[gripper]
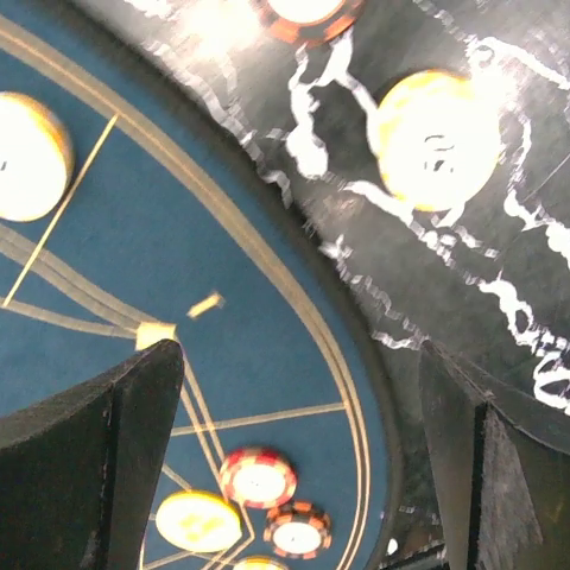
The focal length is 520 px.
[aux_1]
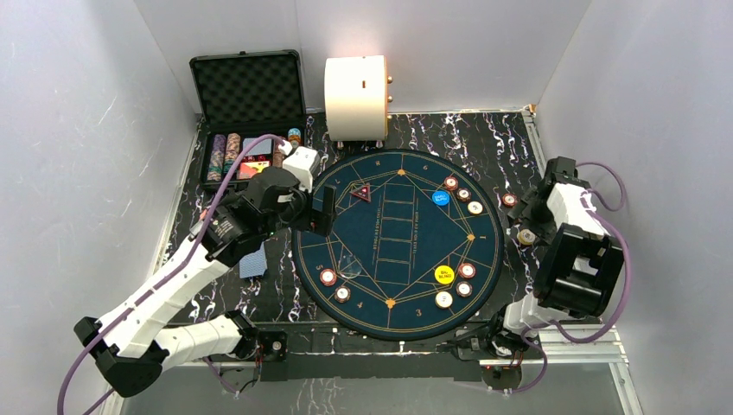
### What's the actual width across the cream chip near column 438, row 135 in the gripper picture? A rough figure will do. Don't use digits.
Four centimetres.

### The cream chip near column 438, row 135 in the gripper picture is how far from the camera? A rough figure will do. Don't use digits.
Seventeen centimetres.

